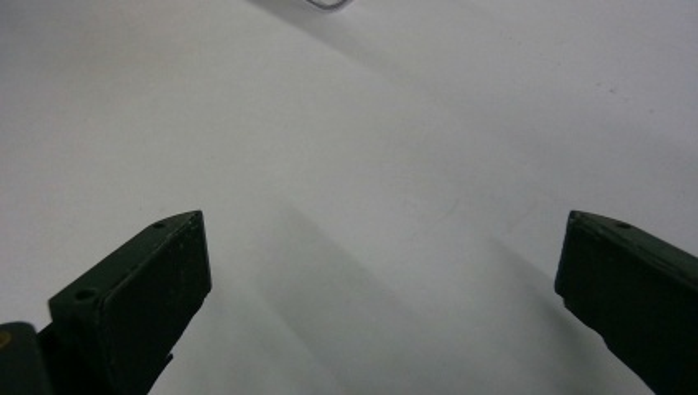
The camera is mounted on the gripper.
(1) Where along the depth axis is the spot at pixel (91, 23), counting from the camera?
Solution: Approximately 7.8 in.
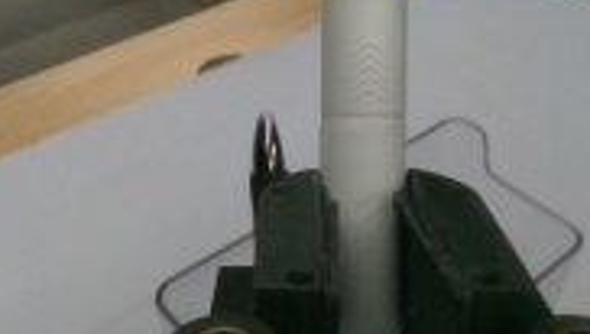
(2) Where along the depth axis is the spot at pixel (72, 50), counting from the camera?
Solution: Approximately 62.5 in.
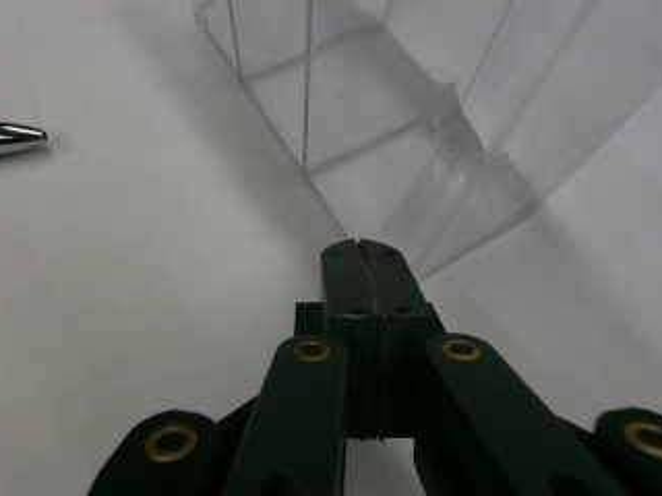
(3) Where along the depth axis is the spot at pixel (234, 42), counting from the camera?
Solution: Approximately 6.1 in.
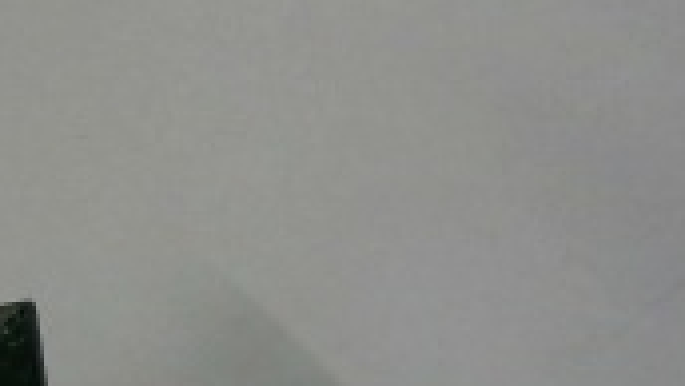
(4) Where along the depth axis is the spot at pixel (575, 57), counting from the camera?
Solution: Approximately 5.4 in.
